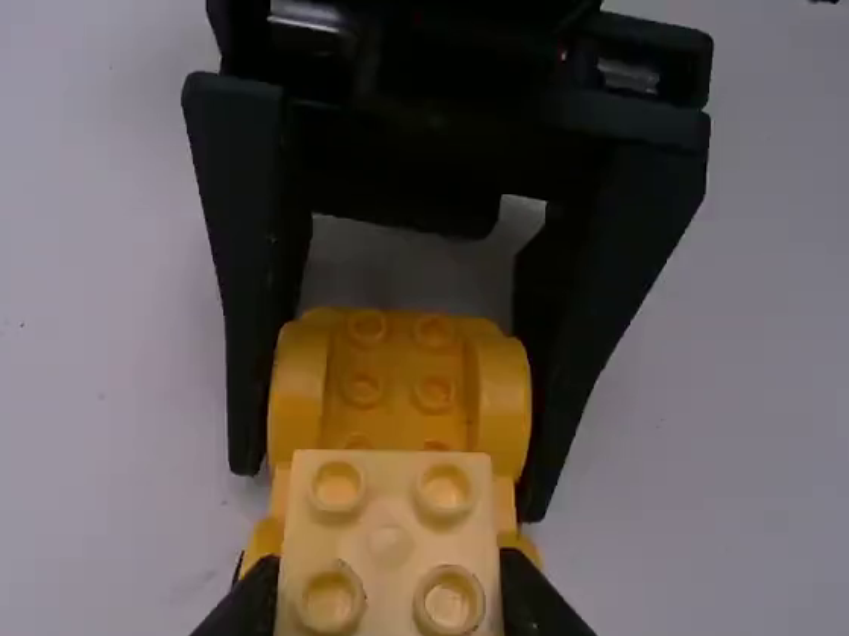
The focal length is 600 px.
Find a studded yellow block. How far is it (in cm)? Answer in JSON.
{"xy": [391, 623], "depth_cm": 8.0}
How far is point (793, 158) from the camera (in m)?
0.223
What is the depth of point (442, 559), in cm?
8.4
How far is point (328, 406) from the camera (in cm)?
12.3
